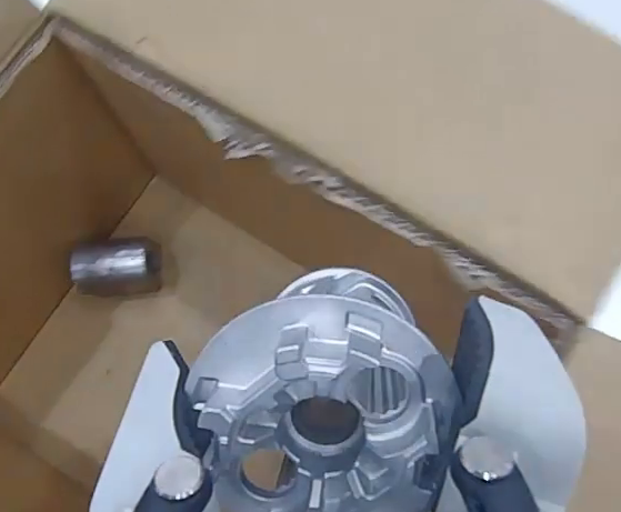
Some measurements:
- depth at the spot at pixel x=504, y=62: 10 inches.
- the spot at pixel x=313, y=257 camera range: 14 inches.
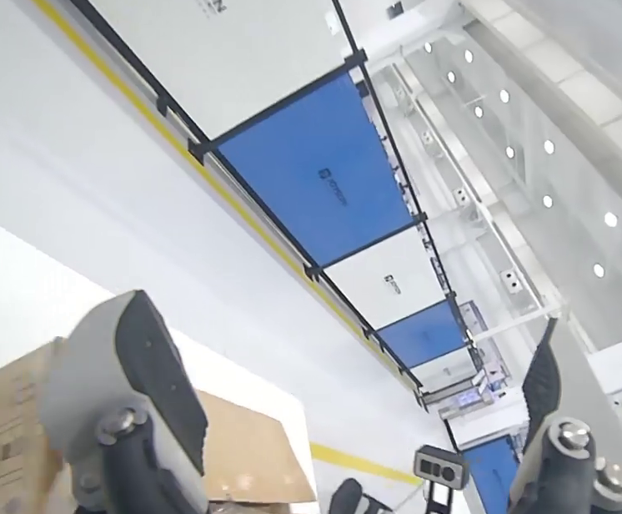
- depth at the spot at pixel x=412, y=361: 214 inches.
- the spot at pixel x=522, y=314 camera range: 225 inches.
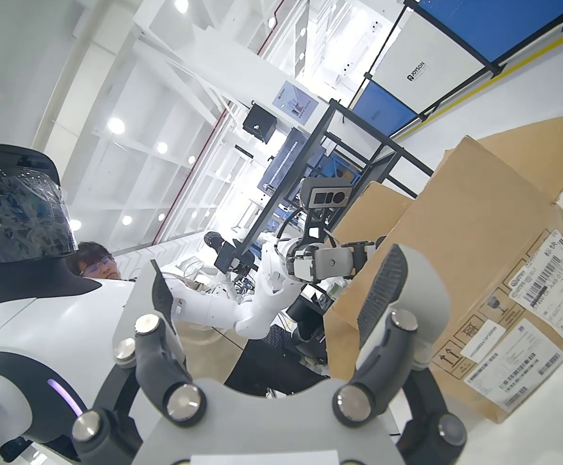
- depth at the spot at pixel x=228, y=47: 141 inches.
- the spot at pixel x=208, y=215 camera range: 246 inches.
